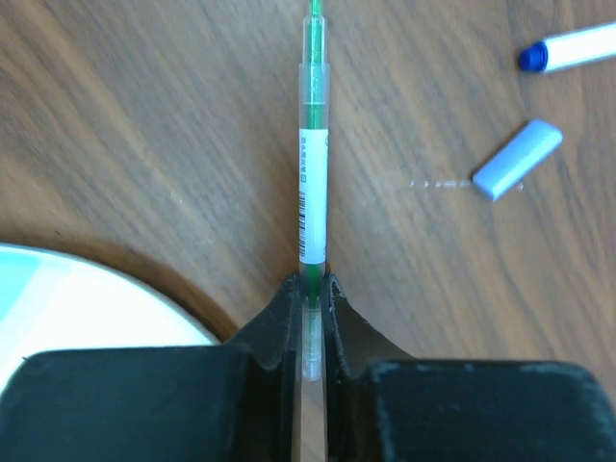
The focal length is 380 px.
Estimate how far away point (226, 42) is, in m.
0.12
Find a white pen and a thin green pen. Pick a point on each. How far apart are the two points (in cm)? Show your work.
White pen: at (593, 43), depth ≈ 12.4 cm
Thin green pen: at (313, 67), depth ≈ 11.9 cm
Difference in the image plane ≈ 9.3 cm
Depth difference = 12.4 - 11.9 = 0.5 cm
Distance = √(difference in the image plane² + depth difference²) = √(9.3² + 0.5²) = 9.3 cm
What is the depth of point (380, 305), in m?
0.16
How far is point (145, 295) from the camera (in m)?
0.14
